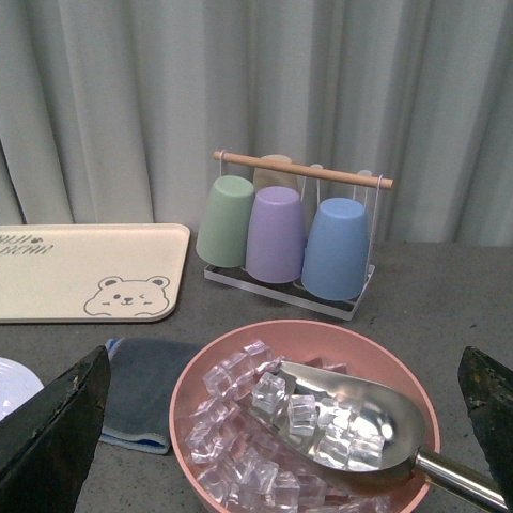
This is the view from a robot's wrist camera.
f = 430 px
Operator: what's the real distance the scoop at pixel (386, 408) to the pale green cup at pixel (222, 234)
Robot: 0.312 meters
